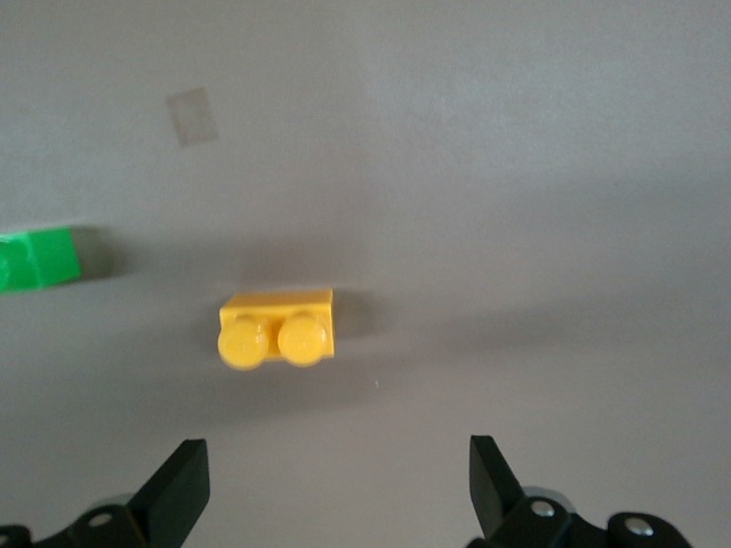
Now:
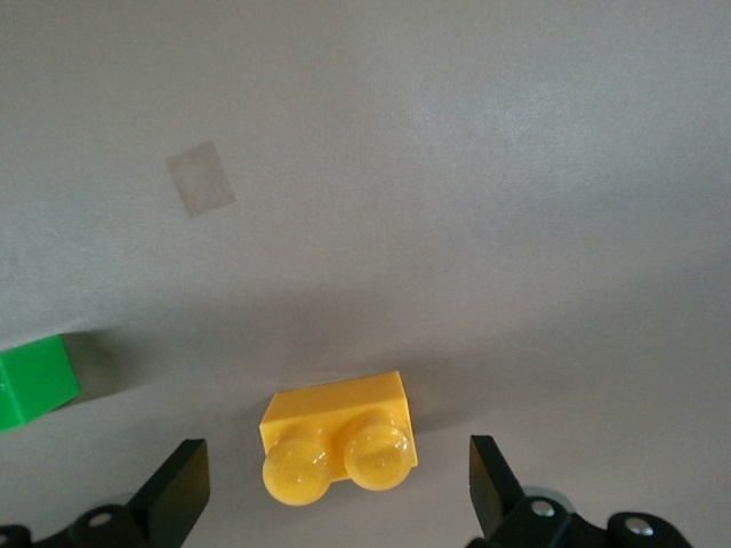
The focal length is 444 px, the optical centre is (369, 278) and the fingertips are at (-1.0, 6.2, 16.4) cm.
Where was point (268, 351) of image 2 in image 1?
[234, 259]
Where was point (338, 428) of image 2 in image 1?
[277, 319]
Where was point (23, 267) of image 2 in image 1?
[42, 168]
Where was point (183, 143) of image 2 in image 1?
[181, 85]
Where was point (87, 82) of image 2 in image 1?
[105, 22]
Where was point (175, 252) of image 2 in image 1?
[166, 173]
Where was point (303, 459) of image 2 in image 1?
[248, 335]
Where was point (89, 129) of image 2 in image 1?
[105, 62]
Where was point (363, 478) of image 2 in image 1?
[289, 353]
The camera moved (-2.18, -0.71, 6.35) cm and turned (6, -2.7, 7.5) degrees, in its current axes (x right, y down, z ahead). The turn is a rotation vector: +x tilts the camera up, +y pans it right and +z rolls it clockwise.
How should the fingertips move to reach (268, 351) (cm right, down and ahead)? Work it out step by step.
In image 1: (234, 259)
Lens distortion: small
Corrected for the turn = (234, 259) rotated by (-6, 2.7, -7.5) degrees = (258, 322)
Disparity in y = 322 - 351 = -29 px
Pixels from centre = 322 - 278 = 44 px
Depth = (focal length * move down - pixels from centre * move ahead) / disparity = (444 * (-0.71) - 44 * 6.35) / (-29) = (-315.24 - 279.4) / (-29) = -594.64 / (-29) = 20.5 cm
Right of the camera = (x - centre x) * depth / focal length = (268 - 369) * 20.5 / 444 = -4.7 cm
Down from the camera = (y - centre y) * depth / focal length = (351 - 278) * 20.5 / 444 = 3.4 cm
Offset = (right, down, depth) - fingertips = (-4.7, 3.4, 20.5) - (-1.0, 6.2, 16.4) = (-3.7, -2.8, 4.1) cm
Between the fingers? no
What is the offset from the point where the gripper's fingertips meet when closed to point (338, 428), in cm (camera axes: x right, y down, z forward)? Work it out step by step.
In image 1: (277, 319)
Lens distortion: small
Corrected for the turn = (277, 319) rotated by (-6, 2.7, -7.5) degrees = (306, 376)
Disparity in y = 376 - 428 = -52 px
Pixels from centre = 376 - 278 = 98 px
Depth = (focal length * move down - pixels from centre * move ahead) / disparity = (444 * (-0.71) - 98 * 6.35) / (-52) = (-315.24 - 622.3) / (-52) = -937.54 / (-52) = 18.0 cm
Right of the camera = (x - centre x) * depth / focal length = (338 - 369) * 18.0 / 444 = -1.3 cm
Down from the camera = (y - centre y) * depth / focal length = (428 - 278) * 18.0 / 444 = 6.1 cm
Offset = (right, down, depth) - fingertips = (-1.3, 6.1, 18.0) - (-1.0, 6.2, 16.4) = (-0.3, -0.1, 1.6) cm
Between the fingers? no
